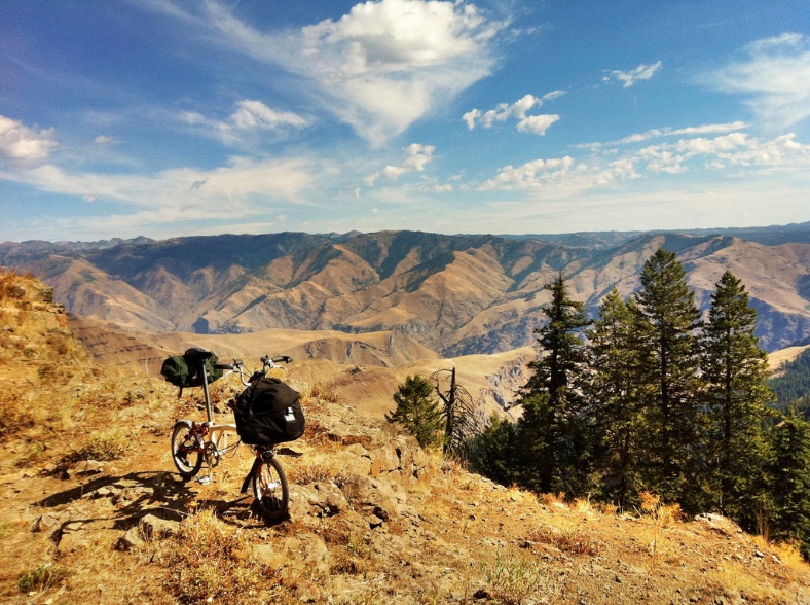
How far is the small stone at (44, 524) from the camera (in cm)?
549.2
